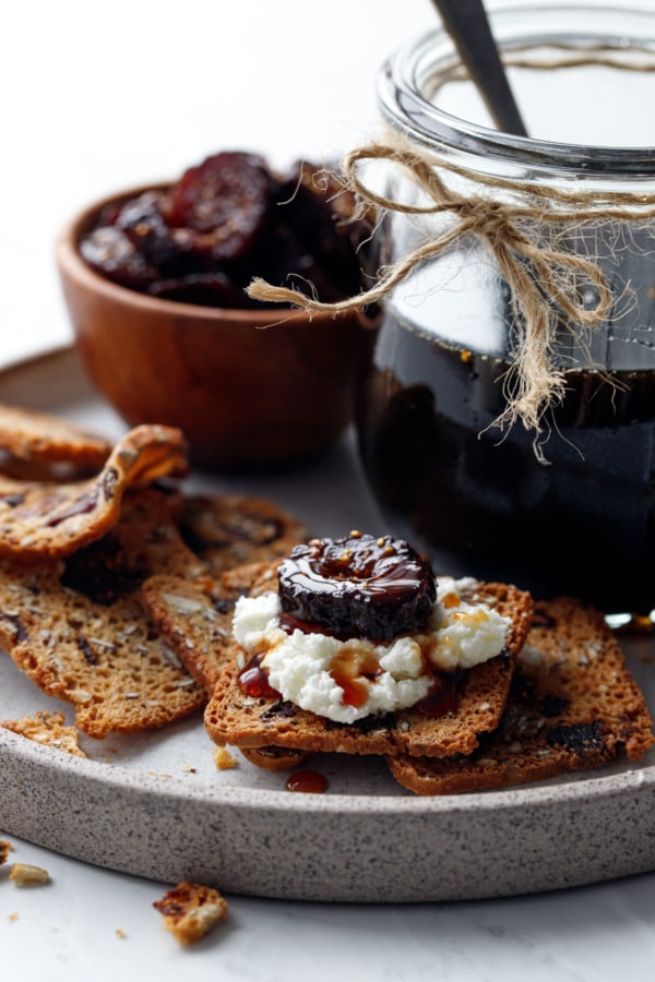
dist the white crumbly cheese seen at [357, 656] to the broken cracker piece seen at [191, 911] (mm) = 57
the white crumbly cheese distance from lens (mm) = 355
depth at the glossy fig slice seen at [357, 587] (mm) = 355
